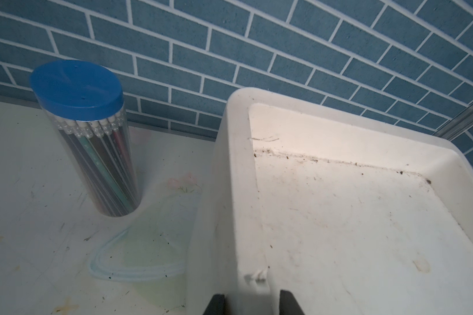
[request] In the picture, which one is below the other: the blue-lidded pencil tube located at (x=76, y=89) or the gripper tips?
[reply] The gripper tips.
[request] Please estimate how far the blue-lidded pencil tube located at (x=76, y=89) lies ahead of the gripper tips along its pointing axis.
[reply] ~13.5 centimeters.
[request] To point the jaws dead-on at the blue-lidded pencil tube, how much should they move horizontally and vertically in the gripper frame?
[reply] Left: 16.0 centimeters / up: 8.1 centimeters.
